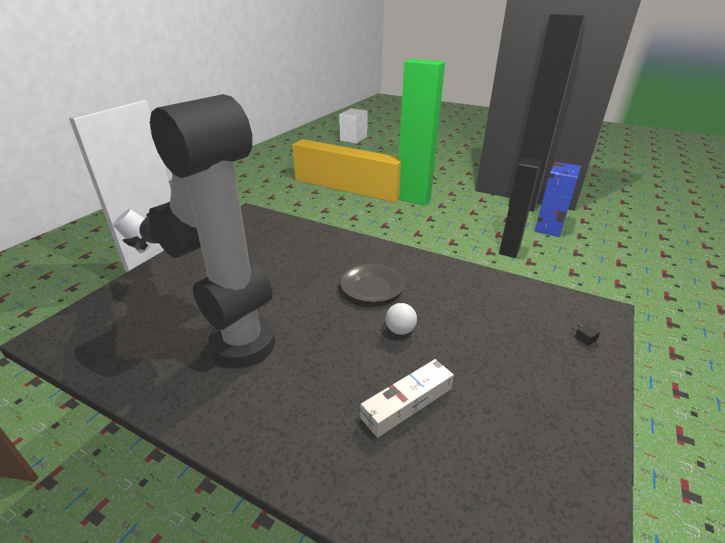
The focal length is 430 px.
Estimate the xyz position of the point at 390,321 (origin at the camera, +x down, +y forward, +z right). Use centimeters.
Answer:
(10.5, 89.8, 5.7)

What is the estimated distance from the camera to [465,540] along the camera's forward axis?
1.938 ft

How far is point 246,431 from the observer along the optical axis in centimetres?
73.0

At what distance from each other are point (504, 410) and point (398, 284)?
0.395 meters

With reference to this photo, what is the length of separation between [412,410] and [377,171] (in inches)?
90.13

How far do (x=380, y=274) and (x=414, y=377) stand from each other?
37.5 cm

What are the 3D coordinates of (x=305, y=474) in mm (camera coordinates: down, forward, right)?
(314, 667, -87)

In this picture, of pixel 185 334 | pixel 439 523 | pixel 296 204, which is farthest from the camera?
pixel 296 204

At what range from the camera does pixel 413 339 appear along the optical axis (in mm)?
915

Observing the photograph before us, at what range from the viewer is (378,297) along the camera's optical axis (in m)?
1.024

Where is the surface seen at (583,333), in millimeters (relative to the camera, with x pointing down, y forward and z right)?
(130, 902, 461)

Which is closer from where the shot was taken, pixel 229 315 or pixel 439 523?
pixel 439 523

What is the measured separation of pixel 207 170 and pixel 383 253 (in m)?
0.632

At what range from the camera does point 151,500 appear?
126.1 cm

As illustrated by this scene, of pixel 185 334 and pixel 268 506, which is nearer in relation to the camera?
pixel 268 506

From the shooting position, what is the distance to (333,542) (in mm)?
589

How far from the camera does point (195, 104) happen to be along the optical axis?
60.8 cm

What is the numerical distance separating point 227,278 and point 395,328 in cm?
35.3

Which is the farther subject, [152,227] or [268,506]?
[152,227]

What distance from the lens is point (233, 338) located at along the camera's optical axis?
83.6 centimetres

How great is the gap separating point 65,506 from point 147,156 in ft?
4.452

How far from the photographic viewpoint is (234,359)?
0.831m

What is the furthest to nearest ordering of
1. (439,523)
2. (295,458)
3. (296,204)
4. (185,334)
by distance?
(296,204), (185,334), (295,458), (439,523)
